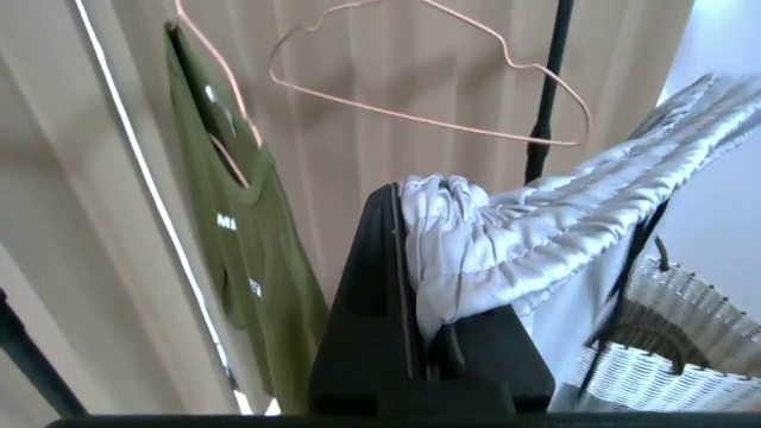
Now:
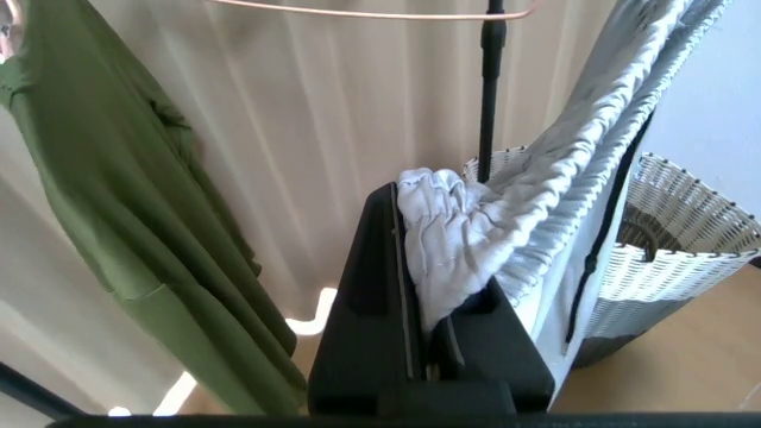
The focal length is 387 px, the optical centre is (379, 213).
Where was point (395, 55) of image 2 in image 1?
[442, 145]
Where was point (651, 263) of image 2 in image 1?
[679, 376]
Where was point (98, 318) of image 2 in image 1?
[126, 351]
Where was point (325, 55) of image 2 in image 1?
[381, 139]
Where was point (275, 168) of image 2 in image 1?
[318, 232]
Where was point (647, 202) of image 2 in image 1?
[673, 312]
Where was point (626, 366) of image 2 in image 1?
out of view
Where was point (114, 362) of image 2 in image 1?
[128, 398]
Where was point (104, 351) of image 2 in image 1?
[122, 386]
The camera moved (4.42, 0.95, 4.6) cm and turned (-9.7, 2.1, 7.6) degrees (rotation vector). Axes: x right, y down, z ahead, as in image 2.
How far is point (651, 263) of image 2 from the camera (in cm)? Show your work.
Match in image 1: (679, 376)
Lens distortion: small
Corrected for the turn = (679, 376) rotated by (9.7, -2.1, -7.6) degrees = (657, 264)
Shift in x = 657 − 651 = 6 px, too small to triangulate
Depth ≈ 61.5 cm
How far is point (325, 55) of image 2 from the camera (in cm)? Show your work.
Match in image 1: (381, 139)
Lens distortion: small
Corrected for the turn = (381, 139) rotated by (9.7, -2.1, -7.6) degrees = (352, 70)
Shift in x = 352 − 325 = 27 px
Pixels from centre = 352 − 379 = -27 px
Depth = (focal length × move right − pixels from centre × move ahead) ÷ shift = (387 × 4.42 − (-27) × 4.6) ÷ 27 = (1710.54 − (-124.2)) ÷ 27 = 1834.74 ÷ 27 = 68.0 cm
